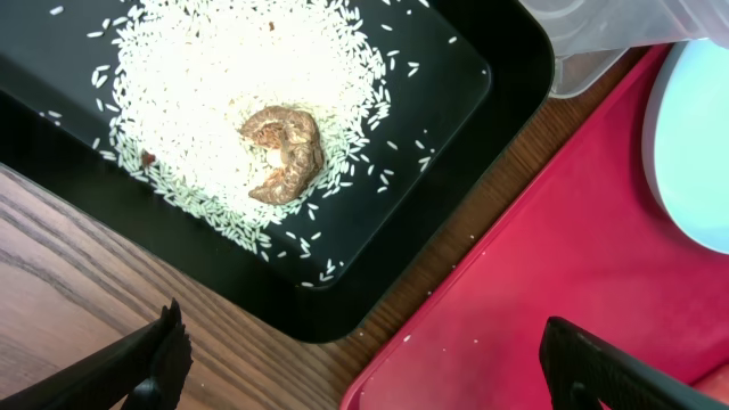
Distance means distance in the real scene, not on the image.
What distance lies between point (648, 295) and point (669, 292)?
16 millimetres

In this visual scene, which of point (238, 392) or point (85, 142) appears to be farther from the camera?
point (238, 392)

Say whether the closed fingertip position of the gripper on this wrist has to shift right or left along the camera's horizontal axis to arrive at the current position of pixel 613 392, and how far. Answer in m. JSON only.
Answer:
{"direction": "right", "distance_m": 0.047}

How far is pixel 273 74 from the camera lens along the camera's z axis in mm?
187

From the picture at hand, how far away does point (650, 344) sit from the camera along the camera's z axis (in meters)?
0.271

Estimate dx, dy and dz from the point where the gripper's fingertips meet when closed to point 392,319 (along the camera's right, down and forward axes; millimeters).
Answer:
(19, 39, 142)

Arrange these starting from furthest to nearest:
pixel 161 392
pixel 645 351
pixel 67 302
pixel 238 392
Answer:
pixel 645 351 > pixel 238 392 > pixel 67 302 > pixel 161 392

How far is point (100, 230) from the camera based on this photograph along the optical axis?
0.651ft

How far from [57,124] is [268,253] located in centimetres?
12.1

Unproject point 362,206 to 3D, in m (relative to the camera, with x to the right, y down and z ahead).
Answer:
(-0.001, 0.000, 0.213)

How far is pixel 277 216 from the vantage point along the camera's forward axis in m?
0.206

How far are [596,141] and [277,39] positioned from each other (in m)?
0.195

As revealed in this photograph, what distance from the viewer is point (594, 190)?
23.3 centimetres

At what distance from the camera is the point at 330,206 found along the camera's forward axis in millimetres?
210

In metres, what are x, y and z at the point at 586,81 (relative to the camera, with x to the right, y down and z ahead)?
(0.123, -0.070, 0.204)

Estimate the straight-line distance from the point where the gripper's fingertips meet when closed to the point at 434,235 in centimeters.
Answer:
9.7

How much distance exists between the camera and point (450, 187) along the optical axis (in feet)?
0.634

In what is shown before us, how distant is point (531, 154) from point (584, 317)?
0.413ft

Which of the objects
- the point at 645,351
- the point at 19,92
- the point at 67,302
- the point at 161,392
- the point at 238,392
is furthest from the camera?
the point at 645,351

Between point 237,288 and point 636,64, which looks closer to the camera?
point 237,288

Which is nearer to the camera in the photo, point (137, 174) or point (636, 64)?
point (137, 174)

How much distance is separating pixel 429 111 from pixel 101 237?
192mm

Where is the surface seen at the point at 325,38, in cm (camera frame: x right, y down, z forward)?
(-2.0, -8.5, 18.7)

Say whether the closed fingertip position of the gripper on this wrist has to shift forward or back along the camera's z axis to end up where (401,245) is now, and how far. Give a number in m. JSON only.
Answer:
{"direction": "forward", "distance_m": 0.102}

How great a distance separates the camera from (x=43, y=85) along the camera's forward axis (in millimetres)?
175

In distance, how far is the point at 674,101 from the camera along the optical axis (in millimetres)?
222

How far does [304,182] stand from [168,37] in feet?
0.315
